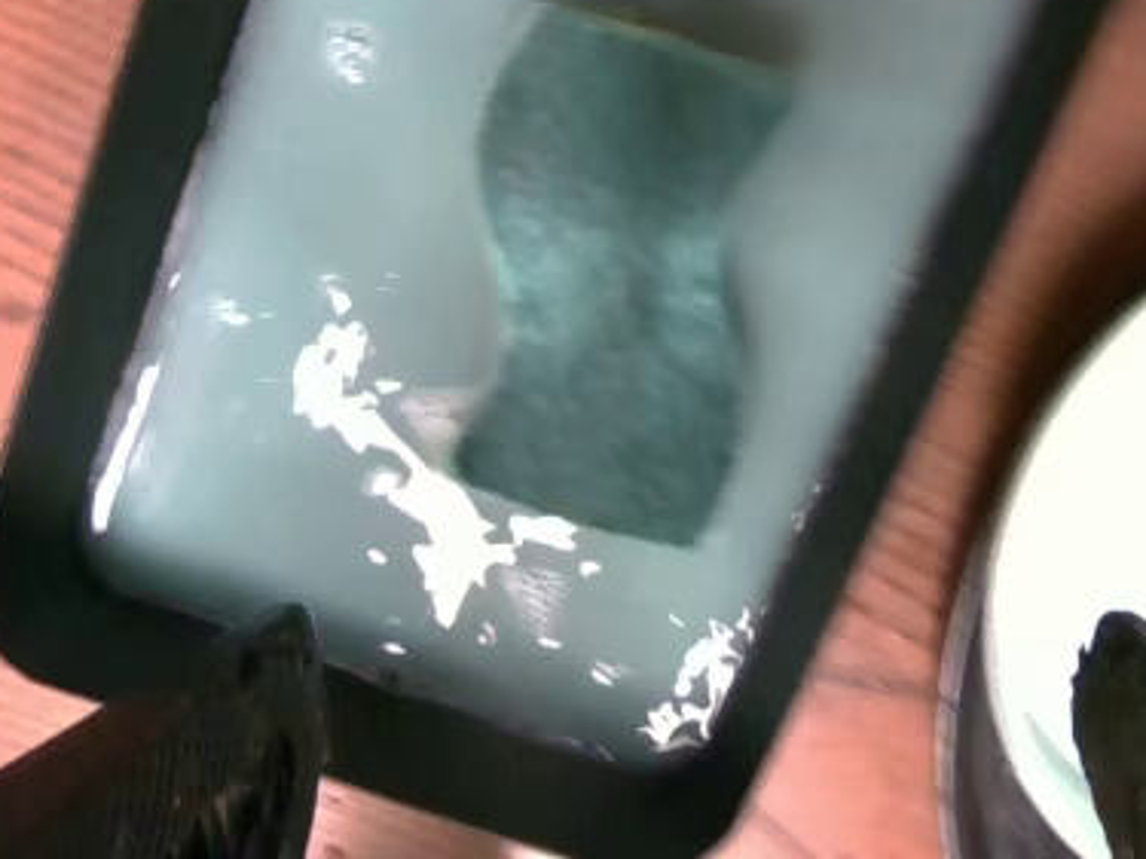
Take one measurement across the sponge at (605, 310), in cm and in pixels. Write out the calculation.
Real span ≈ 11.0 cm
Edges: (573, 520), (649, 27)
Span in pixels = √((649 − 573)² + (520 − 27)²) = 499 px
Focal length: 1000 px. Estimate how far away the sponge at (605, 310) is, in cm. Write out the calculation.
Depth = focal length × real span / span in pixels = 1000 × 11.0 / 499 = 22.0 cm
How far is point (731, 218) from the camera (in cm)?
24.7
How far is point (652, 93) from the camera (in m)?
0.22
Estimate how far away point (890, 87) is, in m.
0.24
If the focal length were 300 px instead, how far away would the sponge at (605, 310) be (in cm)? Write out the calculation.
Depth = focal length × real span / span in pixels = 300 × 11.0 / 499 = 6.6 cm
